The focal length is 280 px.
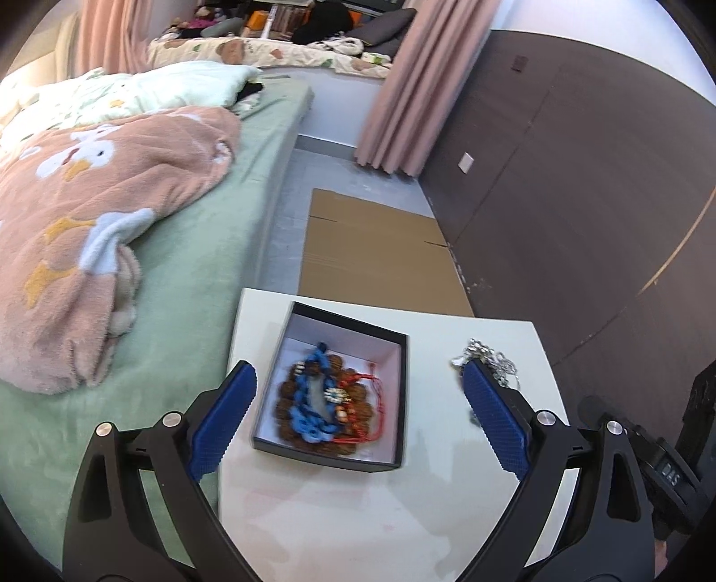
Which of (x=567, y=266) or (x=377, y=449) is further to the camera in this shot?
(x=567, y=266)

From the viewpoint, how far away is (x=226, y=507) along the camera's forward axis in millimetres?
143

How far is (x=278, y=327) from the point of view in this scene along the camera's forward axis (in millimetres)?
267

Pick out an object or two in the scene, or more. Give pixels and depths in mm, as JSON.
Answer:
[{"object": "white table", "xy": [358, 515], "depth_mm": 172}]

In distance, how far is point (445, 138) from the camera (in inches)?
56.33

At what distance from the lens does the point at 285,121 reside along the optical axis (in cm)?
66.9

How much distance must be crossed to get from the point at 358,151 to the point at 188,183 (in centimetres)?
133.9

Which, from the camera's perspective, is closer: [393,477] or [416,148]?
[393,477]

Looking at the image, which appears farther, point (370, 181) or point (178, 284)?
point (370, 181)

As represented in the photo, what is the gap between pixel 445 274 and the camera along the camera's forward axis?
1170 mm

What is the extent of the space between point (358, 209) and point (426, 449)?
3.871 feet

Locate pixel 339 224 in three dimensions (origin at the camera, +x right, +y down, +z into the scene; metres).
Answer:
(-0.078, -0.268, 1.166)

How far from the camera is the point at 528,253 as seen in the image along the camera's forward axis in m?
0.818

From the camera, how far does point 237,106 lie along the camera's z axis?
1.958 ft

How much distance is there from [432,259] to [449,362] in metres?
0.956

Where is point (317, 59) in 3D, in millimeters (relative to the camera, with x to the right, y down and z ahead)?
(-221, -1252, 1117)

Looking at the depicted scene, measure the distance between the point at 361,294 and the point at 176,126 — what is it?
757mm

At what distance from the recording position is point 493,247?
100.3cm
